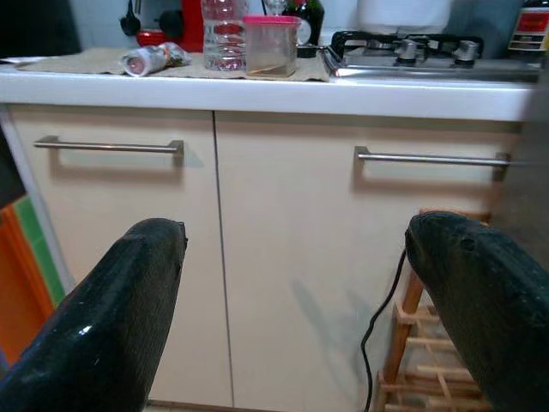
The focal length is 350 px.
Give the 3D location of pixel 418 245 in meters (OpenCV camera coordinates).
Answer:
(0.040, 0.012, 0.097)

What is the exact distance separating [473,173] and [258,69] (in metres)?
0.304

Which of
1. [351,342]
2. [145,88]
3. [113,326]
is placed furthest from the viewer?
[351,342]

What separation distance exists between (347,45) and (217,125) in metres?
0.361

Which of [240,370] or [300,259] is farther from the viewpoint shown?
[240,370]

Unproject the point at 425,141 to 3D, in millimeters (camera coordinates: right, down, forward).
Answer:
(186, -75, 430)

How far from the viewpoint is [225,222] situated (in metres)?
0.522

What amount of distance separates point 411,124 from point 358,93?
0.255 ft

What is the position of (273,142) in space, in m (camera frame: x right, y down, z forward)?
(-0.003, -0.078, 0.455)

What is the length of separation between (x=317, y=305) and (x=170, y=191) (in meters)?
0.302

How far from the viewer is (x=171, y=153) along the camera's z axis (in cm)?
45.7

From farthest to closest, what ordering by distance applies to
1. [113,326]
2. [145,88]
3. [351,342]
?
[351,342] → [145,88] → [113,326]

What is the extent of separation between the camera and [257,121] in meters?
0.445

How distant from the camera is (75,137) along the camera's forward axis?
484 mm

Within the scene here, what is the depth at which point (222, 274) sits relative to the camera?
22.48 inches

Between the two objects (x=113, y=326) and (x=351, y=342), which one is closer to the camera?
(x=113, y=326)

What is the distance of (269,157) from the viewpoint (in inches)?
18.36

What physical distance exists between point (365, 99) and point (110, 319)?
403 millimetres

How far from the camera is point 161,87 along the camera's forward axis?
431 millimetres

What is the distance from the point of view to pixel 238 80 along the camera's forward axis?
42.6 centimetres

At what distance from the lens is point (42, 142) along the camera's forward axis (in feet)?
1.551

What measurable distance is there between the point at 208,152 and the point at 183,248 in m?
0.385

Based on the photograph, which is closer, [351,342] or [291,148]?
[291,148]
